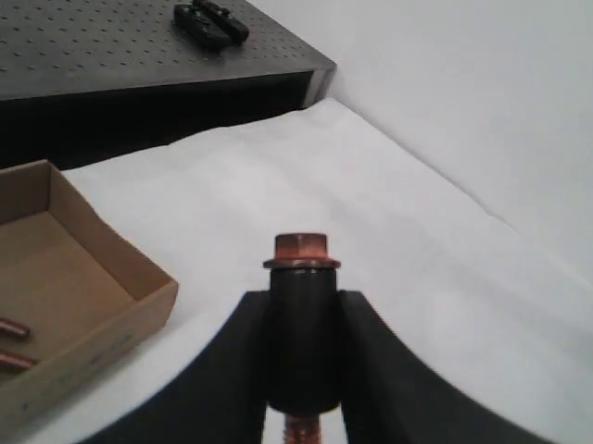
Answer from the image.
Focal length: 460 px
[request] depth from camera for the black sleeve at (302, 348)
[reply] It's about 10.5 centimeters away.
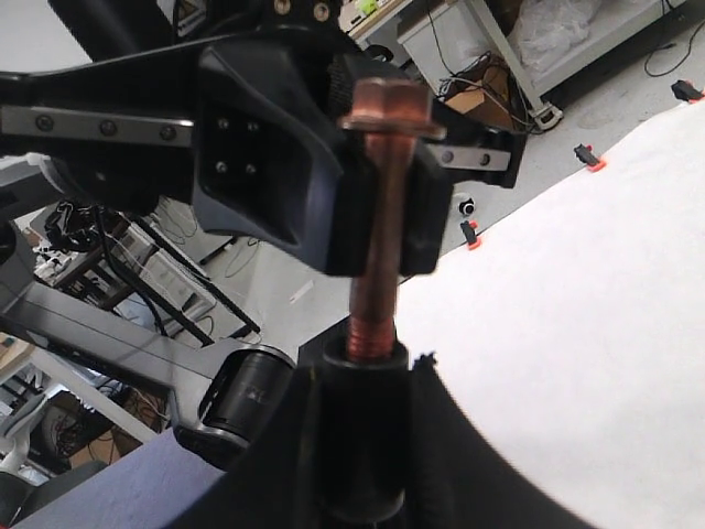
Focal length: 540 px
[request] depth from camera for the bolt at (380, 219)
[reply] It's about 10.0 centimeters away.
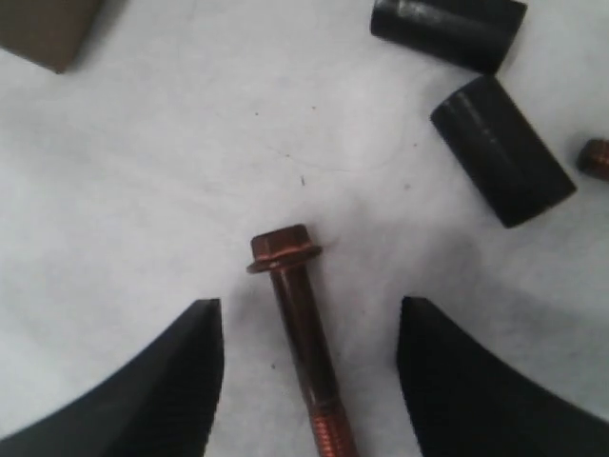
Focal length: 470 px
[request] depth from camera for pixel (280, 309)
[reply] It's about 11.6 centimeters away.
